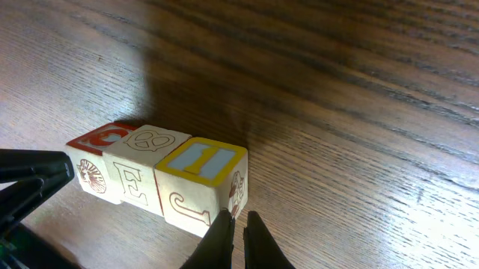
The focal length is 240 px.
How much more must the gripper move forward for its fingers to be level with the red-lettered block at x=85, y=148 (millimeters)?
About 33 millimeters.
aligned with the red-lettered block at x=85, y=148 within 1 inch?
No.
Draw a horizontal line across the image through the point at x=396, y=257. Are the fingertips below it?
No.
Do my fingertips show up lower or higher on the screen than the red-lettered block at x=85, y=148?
Lower.
